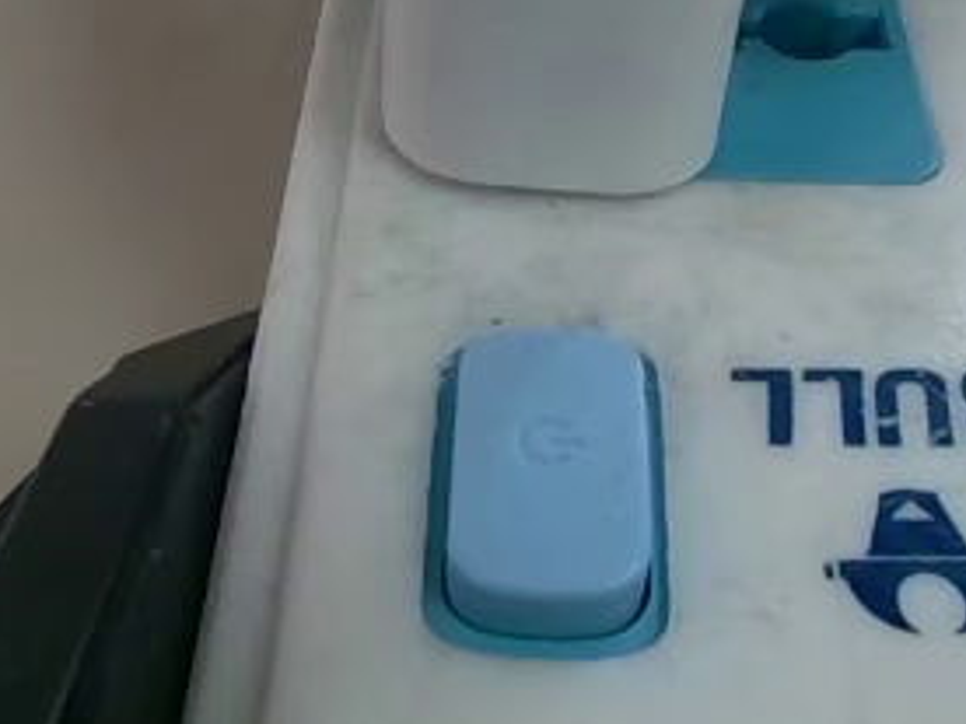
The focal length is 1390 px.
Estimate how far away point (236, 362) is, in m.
0.089
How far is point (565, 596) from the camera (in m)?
0.071
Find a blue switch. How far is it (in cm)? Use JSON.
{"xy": [544, 484], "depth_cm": 7.5}
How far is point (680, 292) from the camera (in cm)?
9.0
